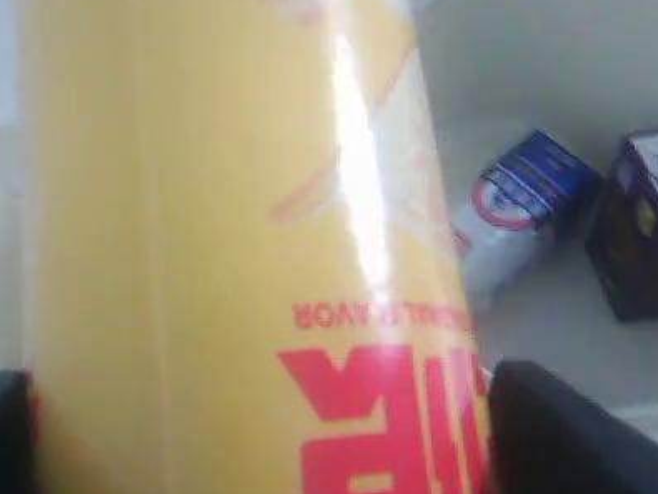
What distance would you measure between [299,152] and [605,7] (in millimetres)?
353

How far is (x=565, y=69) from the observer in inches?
17.51

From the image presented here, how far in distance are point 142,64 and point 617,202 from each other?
0.353 metres

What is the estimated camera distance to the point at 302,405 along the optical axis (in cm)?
8.6

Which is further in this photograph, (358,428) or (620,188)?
(620,188)

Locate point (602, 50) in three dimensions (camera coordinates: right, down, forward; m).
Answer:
(0.133, -0.097, 0.417)

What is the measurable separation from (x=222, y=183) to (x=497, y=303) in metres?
0.374

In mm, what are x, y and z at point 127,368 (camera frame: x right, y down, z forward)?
(-22, 13, 88)

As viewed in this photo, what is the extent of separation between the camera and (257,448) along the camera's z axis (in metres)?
0.084

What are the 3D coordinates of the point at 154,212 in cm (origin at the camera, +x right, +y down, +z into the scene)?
(-1.9, -0.4, 9.0)

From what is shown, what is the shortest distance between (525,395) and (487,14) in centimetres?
37.6

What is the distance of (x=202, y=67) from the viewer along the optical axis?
9.3cm

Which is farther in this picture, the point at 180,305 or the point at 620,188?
the point at 620,188

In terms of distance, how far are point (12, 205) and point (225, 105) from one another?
0.343 m

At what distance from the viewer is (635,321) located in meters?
0.437

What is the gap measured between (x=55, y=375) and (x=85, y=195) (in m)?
0.022

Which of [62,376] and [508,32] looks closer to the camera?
[62,376]

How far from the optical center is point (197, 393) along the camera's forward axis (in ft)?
0.279

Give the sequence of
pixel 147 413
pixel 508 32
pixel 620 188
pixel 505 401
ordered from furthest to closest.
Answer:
pixel 508 32
pixel 620 188
pixel 505 401
pixel 147 413

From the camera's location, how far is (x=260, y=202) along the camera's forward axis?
90mm

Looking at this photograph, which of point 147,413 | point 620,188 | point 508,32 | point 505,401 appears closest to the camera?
point 147,413

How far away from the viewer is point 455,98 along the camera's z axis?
1.639ft

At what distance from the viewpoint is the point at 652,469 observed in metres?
0.089
